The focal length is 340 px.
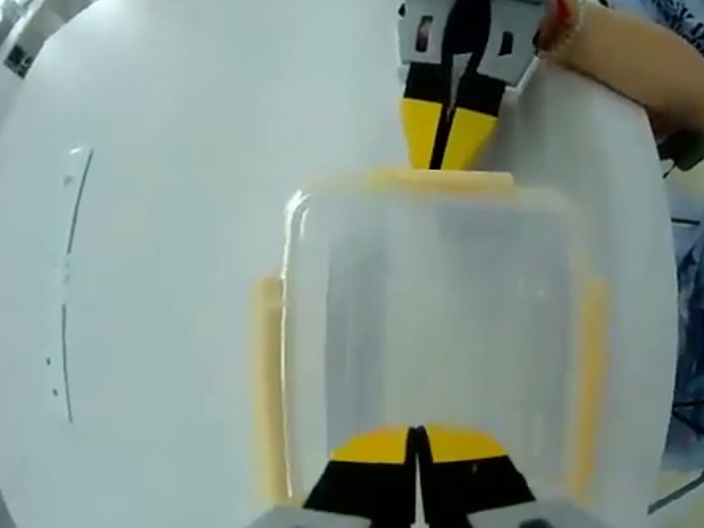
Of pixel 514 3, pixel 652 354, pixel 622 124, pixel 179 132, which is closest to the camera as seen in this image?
pixel 514 3

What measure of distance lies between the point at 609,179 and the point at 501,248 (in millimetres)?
111

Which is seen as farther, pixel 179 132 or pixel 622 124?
pixel 179 132

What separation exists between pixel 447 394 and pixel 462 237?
0.100 meters

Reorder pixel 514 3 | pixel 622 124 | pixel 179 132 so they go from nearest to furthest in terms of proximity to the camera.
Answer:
pixel 514 3 → pixel 622 124 → pixel 179 132

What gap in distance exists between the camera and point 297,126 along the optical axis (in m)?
0.237

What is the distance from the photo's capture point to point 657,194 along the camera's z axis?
0.604 ft

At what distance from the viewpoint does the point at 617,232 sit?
7.34 inches

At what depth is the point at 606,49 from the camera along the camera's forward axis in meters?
0.173

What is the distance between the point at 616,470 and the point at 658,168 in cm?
25.3

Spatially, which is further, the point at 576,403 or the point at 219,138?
the point at 219,138

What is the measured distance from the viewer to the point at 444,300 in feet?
0.655

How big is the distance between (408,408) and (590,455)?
0.142 m

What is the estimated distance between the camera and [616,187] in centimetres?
19.2

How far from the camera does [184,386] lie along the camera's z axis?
8.61 inches

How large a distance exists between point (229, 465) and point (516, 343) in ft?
0.723

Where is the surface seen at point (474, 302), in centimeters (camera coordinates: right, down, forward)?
(7.5, 2.4, 19.6)

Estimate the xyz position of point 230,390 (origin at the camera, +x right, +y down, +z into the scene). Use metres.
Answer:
(-0.087, 0.086, 0.212)

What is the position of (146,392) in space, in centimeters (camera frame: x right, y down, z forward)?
(-17.3, 10.1, 22.4)

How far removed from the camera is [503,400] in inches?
7.21

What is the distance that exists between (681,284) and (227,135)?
1.592 feet

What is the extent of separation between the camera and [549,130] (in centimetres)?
20.7

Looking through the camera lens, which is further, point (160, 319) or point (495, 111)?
point (160, 319)
